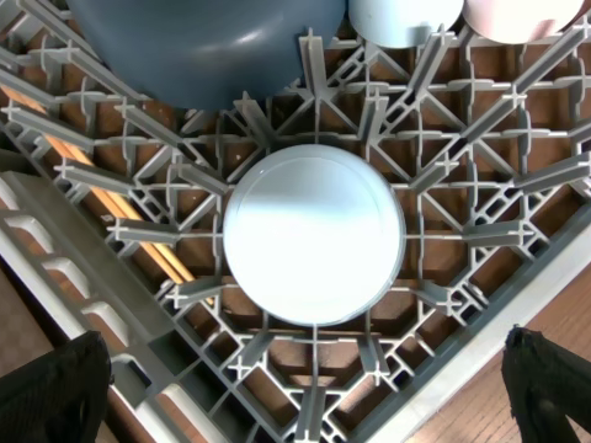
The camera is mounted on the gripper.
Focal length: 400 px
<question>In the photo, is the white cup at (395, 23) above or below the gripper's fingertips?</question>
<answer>In the photo, the white cup at (395, 23) is above the gripper's fingertips.</answer>
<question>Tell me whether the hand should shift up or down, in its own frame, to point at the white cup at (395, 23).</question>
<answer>Go up.</answer>
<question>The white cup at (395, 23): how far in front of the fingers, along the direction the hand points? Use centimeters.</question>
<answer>About 20.5 centimeters along the axis.</answer>
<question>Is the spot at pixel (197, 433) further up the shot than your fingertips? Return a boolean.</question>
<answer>False.</answer>
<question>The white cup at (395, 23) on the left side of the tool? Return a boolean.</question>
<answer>False</answer>
